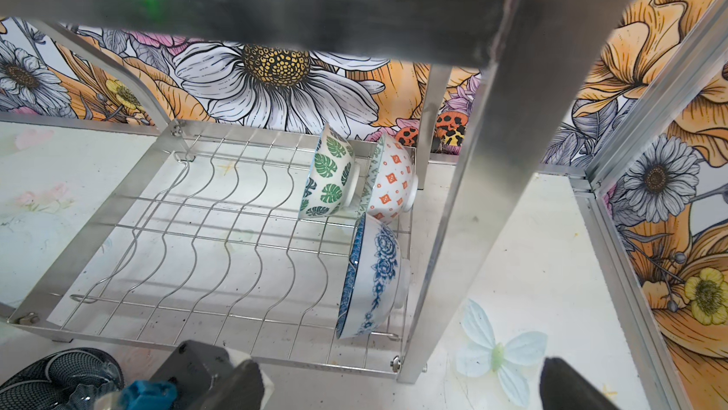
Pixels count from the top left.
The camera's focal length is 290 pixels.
What's the horizontal offset of the blue floral bowl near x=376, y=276 from the tool tip in this view in cm?
Left 1.9 cm
In the direction the gripper is pointing, how far off is the blue floral bowl in cm?
Approx. 13.6 cm
